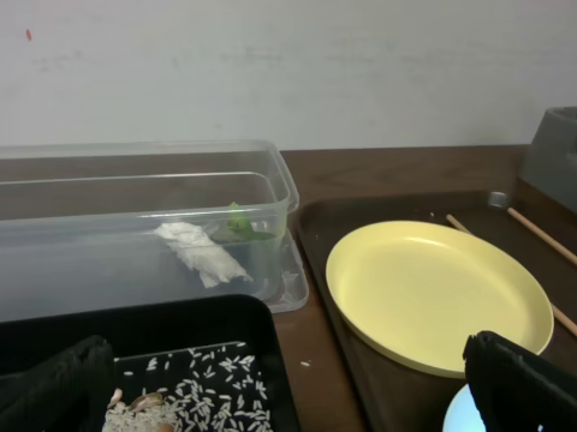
Q: Can you tell if pixel (498, 348) is closer to the camera than pixel (448, 369)? Format: JSON
A: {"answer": true}
Q: Can you tell if pixel (190, 61) is closer to the camera than pixel (203, 411)? Format: JSON
A: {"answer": false}
Q: Can you tell if pixel (471, 353) is closer to the camera than pixel (96, 107)? Format: JSON
A: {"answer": true}
Q: please estimate depth for pixel (125, 234)
(in meters) A rough figure will do. Format: JSON
A: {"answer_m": 0.27}
Q: I'm wondering how far pixel (203, 411) is from pixel (498, 348). (in meters) A rough figure will do. Format: JSON
A: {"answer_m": 0.21}
